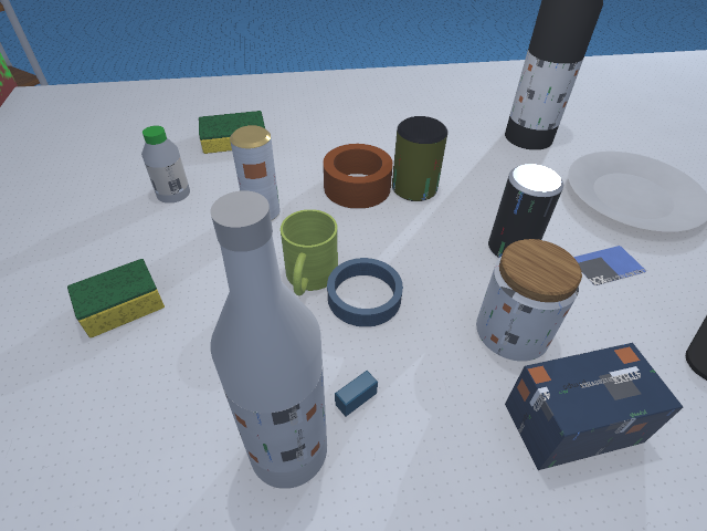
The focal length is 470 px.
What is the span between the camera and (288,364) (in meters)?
0.298

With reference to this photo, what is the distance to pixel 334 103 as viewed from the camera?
3.125ft

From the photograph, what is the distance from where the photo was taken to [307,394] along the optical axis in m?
0.331

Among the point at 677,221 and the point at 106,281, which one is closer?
the point at 106,281

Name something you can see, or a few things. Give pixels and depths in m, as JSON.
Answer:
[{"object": "can", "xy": [255, 164], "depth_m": 0.612}, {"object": "jar", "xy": [527, 299], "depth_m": 0.461}, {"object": "sponge", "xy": [223, 127], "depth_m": 0.814}, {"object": "block", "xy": [356, 393], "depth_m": 0.470}]

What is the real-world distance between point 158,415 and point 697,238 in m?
0.760

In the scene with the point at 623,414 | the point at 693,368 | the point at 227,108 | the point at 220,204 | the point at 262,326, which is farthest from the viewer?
the point at 227,108

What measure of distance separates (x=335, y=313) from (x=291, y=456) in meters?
0.214

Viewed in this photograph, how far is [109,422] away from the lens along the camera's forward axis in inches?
18.64

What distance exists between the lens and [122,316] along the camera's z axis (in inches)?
21.53

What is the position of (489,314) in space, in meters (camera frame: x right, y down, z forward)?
(0.150, 0.054, 0.511)

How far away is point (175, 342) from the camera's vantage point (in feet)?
1.777

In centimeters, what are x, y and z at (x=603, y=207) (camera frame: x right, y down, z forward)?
(38.3, -8.9, 71.2)

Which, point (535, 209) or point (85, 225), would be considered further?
point (85, 225)

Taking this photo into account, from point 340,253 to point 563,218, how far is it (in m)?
0.349

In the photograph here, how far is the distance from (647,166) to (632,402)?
1.755 ft

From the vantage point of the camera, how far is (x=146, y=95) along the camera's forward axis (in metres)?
0.962

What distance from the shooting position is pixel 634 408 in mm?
410
